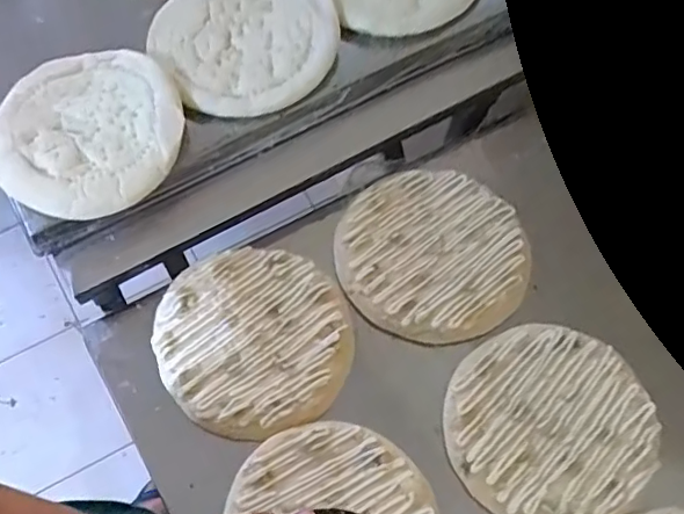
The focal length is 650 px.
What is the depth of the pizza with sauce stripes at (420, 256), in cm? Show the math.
Edges: (332, 256), (532, 256)
Physical span ≈ 21.2 cm
Span in pixels = 532 - 332 = 200 px
Distance = focal length × physical span / span in pixels = 650 × 21.2 / 200 = 68.9 cm
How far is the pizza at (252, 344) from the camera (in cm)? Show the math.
Edges: (150, 344), (355, 344)
Physical span ≈ 21.0 cm
Span in pixels = 355 - 150 = 205 px
Distance = focal length × physical span / span in pixels = 650 × 21.0 / 205 = 66.6 cm
